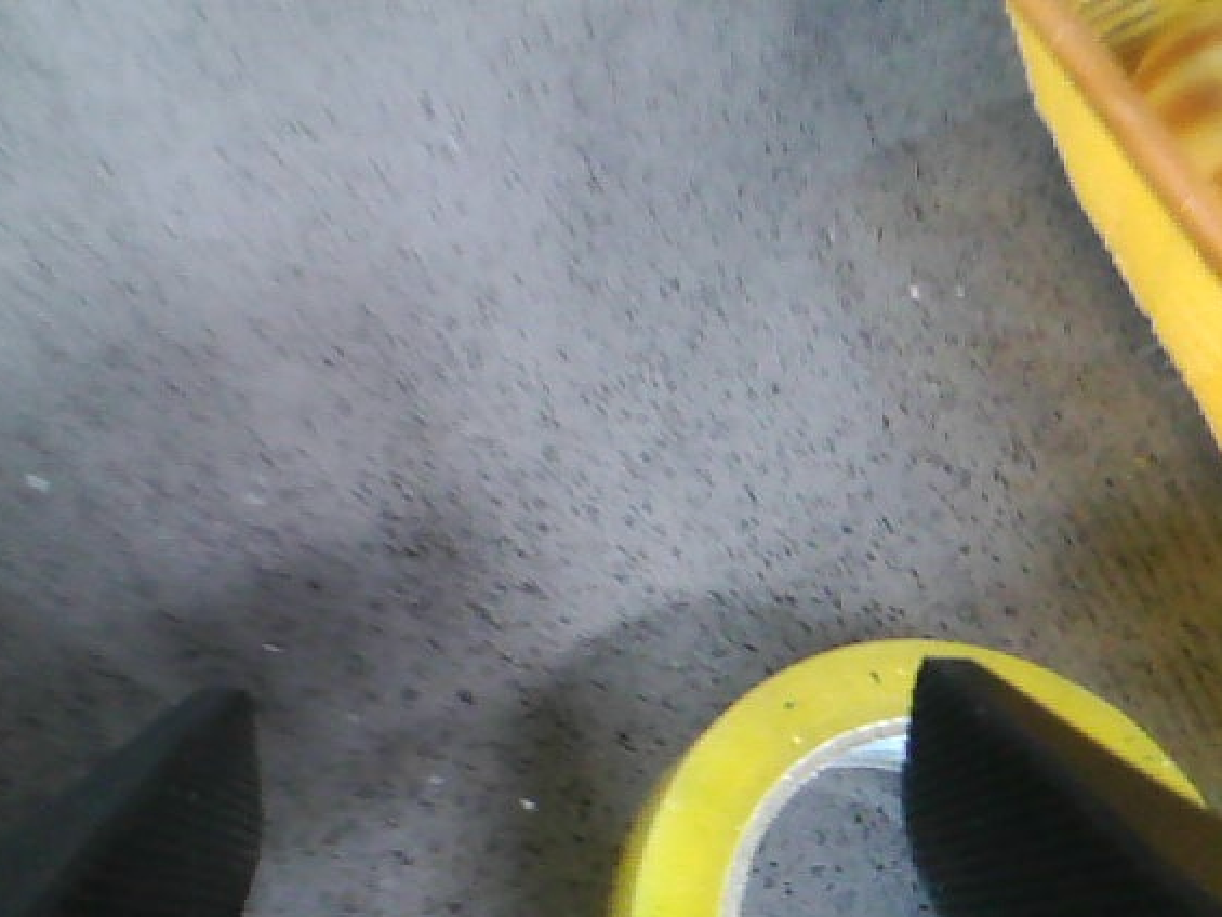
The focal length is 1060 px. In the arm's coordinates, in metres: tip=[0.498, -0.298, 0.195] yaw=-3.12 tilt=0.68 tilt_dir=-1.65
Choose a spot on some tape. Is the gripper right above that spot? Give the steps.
Tape: pixel (831, 712)
Going straight down, the gripper lands at: (537, 804)
Gap right in the picture ~ 0.048 m
Gap up in the picture ~ 0.016 m
Picture right, in the arm's axes = (cos(yaw), sin(yaw)) = (cos(-3.12), sin(-3.12)) = (-1.000, -0.022)
Picture up, in the arm's axes = (-sin(yaw), cos(yaw)) = (0.022, -1.000)
Move = gap right * picture right + gap up * picture up = 0.048 * (-1.000, -0.022) + 0.016 * (0.022, -1.000) = (-0.048, -0.017) m
Target = tip + move = (0.498, -0.298) + (-0.048, -0.017) = (0.450, -0.315) m
Length of the move = sqrt((-0.048)**2 + (-0.017)**2) = 0.051 m
Lined up (within 0.02 m)? 0.051 >= 0.02, so no
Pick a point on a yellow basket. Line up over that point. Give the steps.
Yellow basket: pixel (1216, 301)
Going straight down, the gripper lands at: (537, 804)
Gap right in the picture ~ 0.137 m
Gap up in the picture ~ 0.107 m
Picture right, in the arm's axes = (cos(yaw), sin(yaw)) = (cos(-3.12), sin(-3.12)) = (-1.000, -0.022)
Picture up, in the arm's axes = (-sin(yaw), cos(yaw)) = (0.022, -1.000)
Move = gap right * picture right + gap up * picture up = 0.137 * (-1.000, -0.022) + 0.107 * (0.022, -1.000) = (-0.135, -0.110) m
Target = tip + move = (0.498, -0.298) + (-0.135, -0.110) = (0.363, -0.408) m
Length of the move = sqrt((-0.135)**2 + (-0.110)**2) = 0.174 m
Lined up before moving (within 0.02 m)? 0.174 >= 0.02, so no
